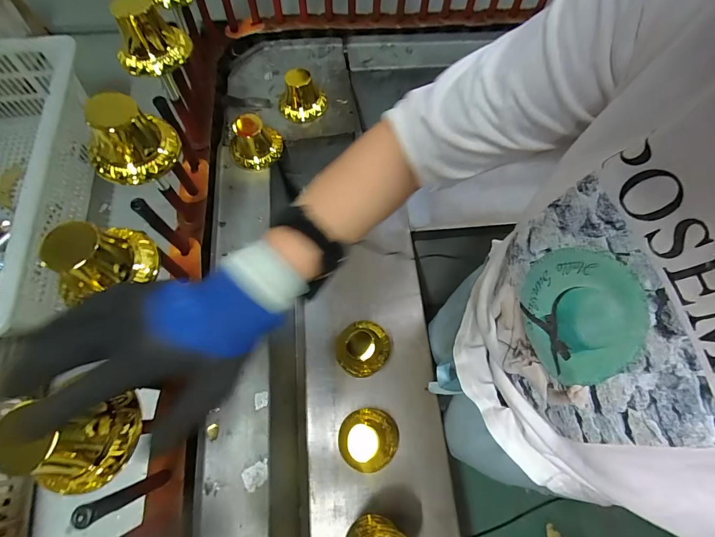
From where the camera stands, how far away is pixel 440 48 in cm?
83.6

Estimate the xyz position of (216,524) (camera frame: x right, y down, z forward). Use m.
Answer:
(-0.179, 0.325, 0.447)

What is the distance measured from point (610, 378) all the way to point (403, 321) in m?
0.535

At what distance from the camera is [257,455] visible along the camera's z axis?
0.478 m

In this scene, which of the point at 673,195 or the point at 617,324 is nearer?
the point at 673,195

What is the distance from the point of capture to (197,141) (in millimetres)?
635

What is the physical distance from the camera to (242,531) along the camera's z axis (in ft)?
1.470

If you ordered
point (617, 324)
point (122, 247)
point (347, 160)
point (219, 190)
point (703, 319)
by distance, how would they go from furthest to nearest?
point (219, 190) > point (122, 247) > point (347, 160) > point (617, 324) > point (703, 319)

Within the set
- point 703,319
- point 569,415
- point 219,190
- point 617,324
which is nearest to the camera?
point 703,319

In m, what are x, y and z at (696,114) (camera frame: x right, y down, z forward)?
(0.168, -0.076, 0.175)

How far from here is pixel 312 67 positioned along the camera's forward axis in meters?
0.773

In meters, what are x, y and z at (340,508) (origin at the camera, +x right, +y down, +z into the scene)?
(-0.030, 0.417, 0.614)

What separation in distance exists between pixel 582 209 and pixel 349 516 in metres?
0.626

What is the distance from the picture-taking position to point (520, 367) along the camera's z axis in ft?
0.966

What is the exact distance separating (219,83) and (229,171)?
0.292 meters

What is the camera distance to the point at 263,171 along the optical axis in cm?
65.4

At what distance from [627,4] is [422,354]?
611mm

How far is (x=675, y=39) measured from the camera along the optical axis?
6.86 inches

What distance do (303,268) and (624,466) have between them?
256 mm

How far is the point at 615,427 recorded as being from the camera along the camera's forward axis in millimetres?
214

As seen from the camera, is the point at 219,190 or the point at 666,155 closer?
the point at 666,155

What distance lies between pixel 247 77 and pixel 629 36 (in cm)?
75.6
